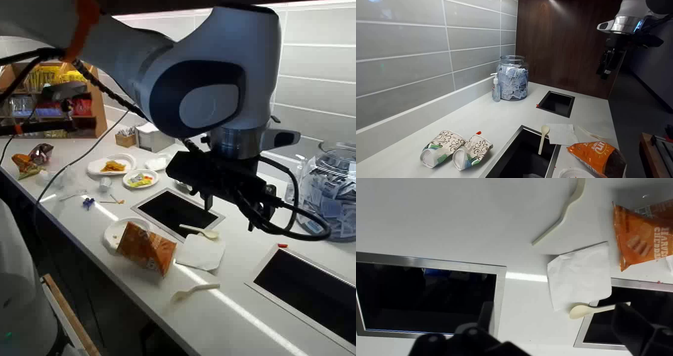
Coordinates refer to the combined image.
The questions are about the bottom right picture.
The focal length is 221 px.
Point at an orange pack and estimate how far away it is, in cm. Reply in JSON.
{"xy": [651, 236], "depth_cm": 32.8}
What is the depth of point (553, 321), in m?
0.484
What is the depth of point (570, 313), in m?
0.463
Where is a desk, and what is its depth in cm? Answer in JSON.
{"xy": [437, 214], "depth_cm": 35.8}
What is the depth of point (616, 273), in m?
0.432
